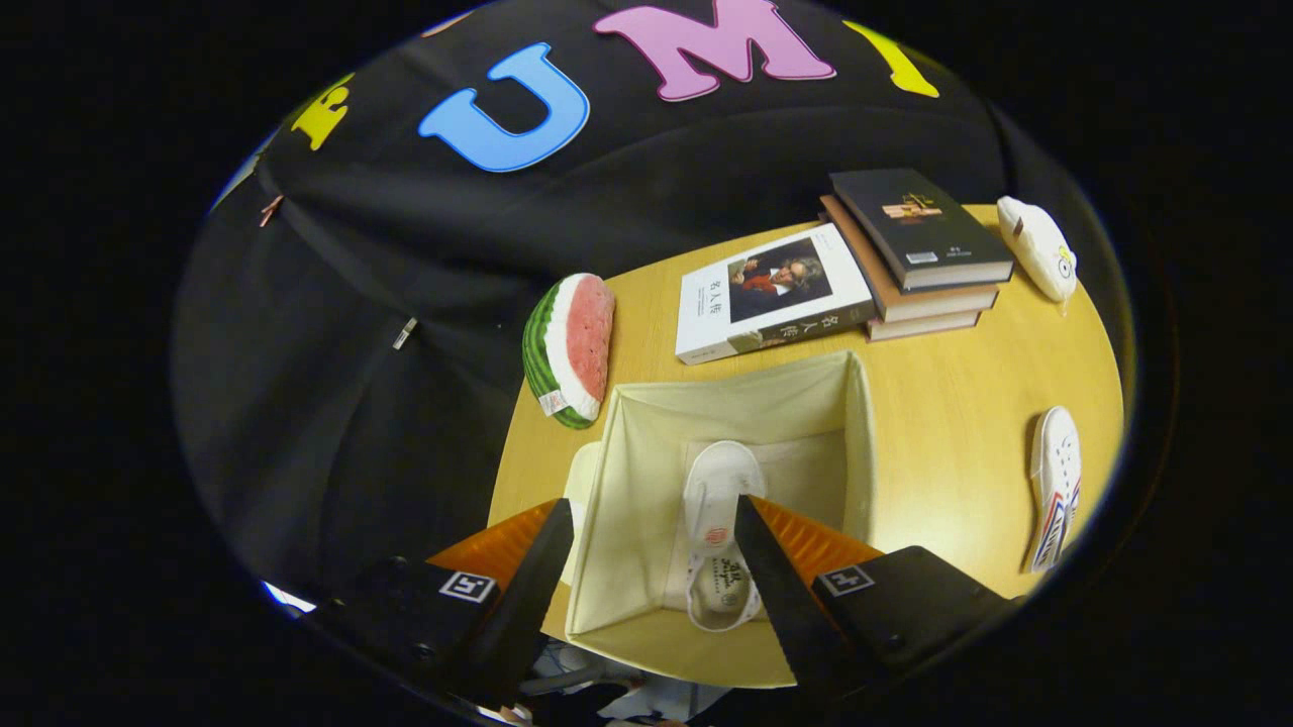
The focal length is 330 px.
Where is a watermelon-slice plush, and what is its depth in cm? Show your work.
Location: (568, 326)
Opposite edges: (522, 344), (608, 353)
Size in the image = √((608 - 522)² + (353 - 344)²) = 86 px
Physical size ≈ 13.7 cm
Depth = focal length × physical size / size in the image = 330 × 13.7 / 86 = 52.6 cm
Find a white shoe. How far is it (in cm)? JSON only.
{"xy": [729, 471], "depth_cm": 32.1}
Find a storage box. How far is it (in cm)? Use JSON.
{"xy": [792, 410], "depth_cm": 26.8}
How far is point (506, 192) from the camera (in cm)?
54.5
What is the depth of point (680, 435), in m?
0.352
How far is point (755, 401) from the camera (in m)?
0.257
